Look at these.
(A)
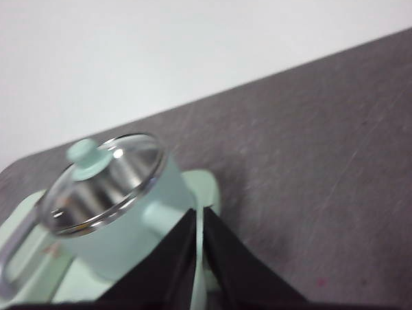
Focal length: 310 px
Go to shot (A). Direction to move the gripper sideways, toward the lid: left.
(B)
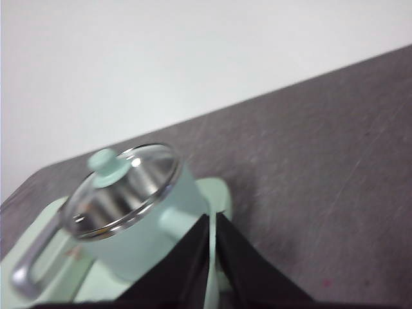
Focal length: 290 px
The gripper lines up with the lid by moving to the left.
